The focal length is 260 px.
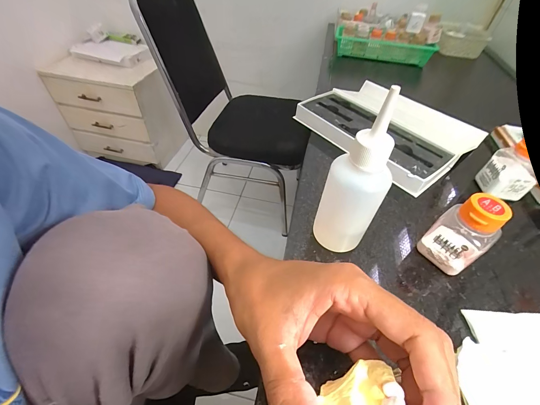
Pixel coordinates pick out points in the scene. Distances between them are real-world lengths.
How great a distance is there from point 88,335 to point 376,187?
0.201 metres

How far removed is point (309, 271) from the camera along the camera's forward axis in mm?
155

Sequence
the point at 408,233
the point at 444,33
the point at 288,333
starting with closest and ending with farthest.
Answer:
the point at 288,333
the point at 408,233
the point at 444,33

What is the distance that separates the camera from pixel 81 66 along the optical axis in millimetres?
1175

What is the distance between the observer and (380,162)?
7.27 inches

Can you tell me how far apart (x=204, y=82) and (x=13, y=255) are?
45.14 inches

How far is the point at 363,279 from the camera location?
13.8cm

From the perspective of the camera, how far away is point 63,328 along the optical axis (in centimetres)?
13.9

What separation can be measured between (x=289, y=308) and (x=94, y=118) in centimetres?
143.8

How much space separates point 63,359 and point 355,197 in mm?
214

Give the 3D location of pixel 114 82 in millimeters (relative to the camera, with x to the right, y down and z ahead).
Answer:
(-670, -518, 1114)

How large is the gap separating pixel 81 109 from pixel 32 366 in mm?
1371

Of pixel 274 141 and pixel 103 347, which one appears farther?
pixel 274 141

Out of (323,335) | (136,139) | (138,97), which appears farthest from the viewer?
(136,139)

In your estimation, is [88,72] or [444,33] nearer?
[444,33]

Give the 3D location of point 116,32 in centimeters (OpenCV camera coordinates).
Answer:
(-80.6, -89.5, 135.8)

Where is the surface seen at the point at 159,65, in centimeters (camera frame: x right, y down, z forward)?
(-32.6, -40.5, 76.5)

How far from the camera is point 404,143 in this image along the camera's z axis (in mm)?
348

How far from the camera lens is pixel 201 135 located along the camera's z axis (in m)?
1.680

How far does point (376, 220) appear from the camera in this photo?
0.280 m

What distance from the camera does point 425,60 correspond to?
31.08 inches

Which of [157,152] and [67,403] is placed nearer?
[67,403]

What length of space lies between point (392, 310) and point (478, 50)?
111.2cm
